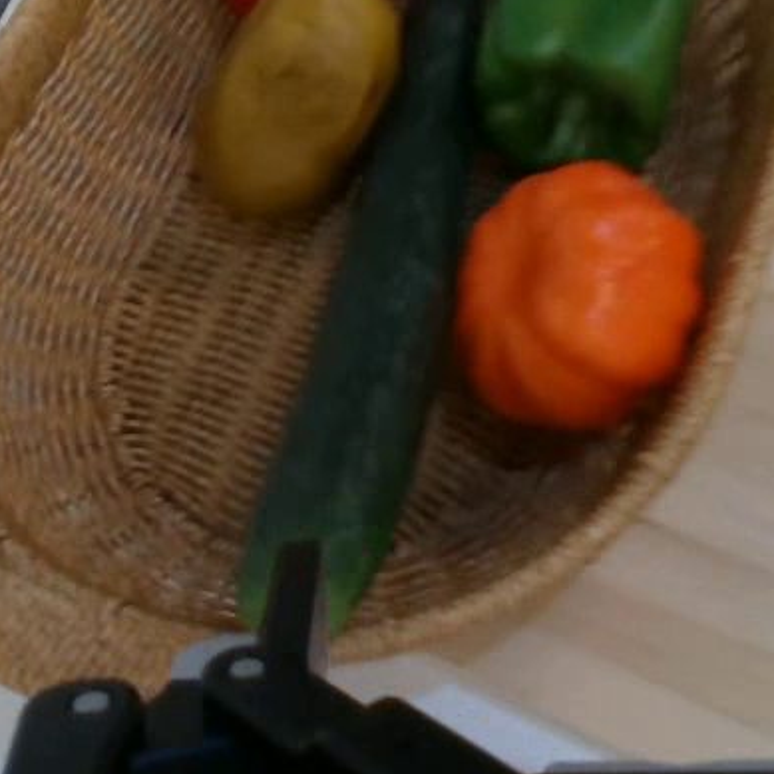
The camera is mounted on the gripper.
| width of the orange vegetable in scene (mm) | 74 |
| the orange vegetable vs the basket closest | orange vegetable |
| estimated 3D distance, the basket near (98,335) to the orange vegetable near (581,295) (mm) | 184 |
